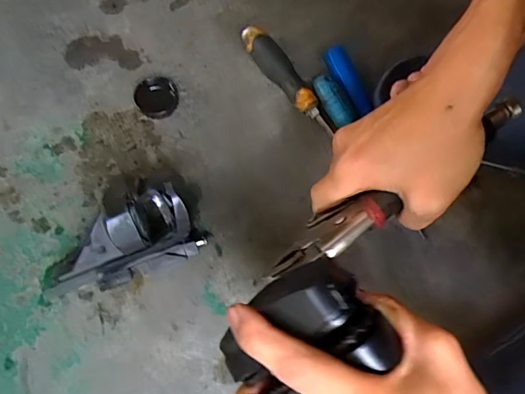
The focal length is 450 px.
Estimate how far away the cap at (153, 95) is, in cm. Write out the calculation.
Opposite edges: (133, 97), (179, 97)
Real span ≈ 5.0 cm
Span in pixels = 179 − 133 = 46 px
Distance = focal length × real span / span in pixels = 450 × 5.0 / 46 = 48.9 cm
